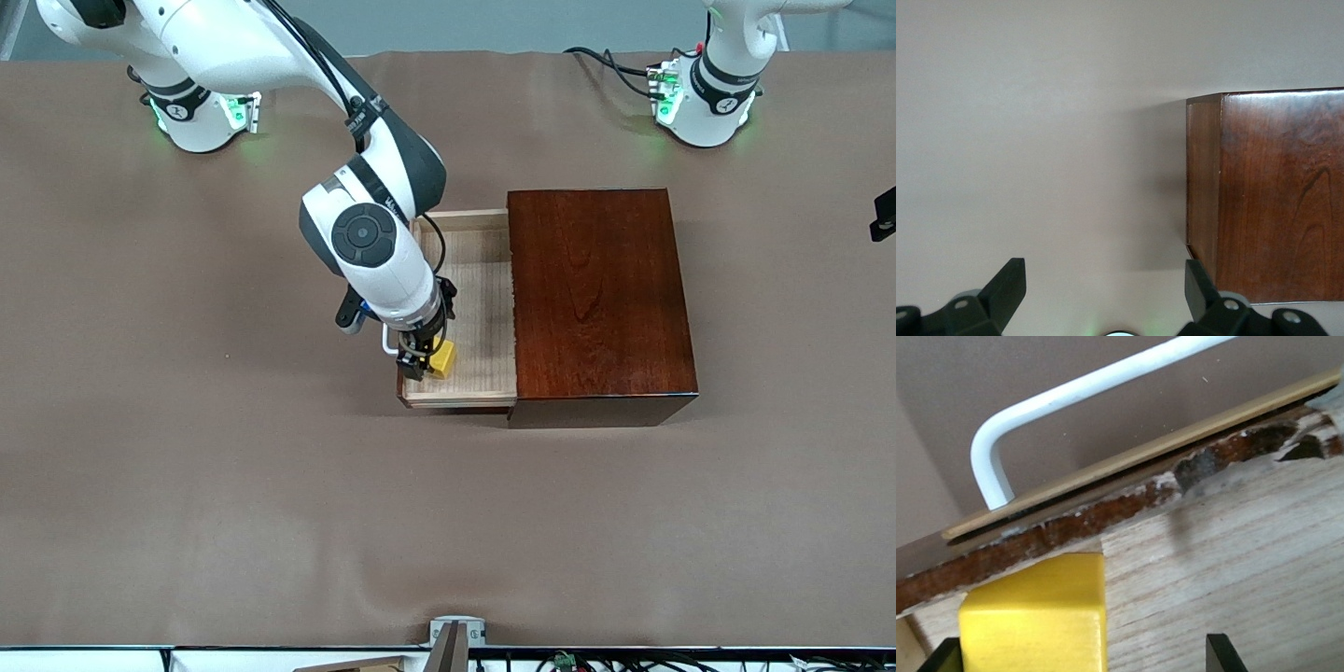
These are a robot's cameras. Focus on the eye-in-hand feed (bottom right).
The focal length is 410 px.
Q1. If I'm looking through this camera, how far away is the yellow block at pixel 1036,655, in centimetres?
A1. 13.3 cm.

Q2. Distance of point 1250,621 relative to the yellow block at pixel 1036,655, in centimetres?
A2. 11.5 cm.

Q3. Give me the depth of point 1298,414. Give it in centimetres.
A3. 11.1 cm.

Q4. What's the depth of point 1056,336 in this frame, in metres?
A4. 0.253 m.

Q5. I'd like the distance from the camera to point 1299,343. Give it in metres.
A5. 0.261 m.

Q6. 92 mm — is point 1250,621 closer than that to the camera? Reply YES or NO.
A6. NO.

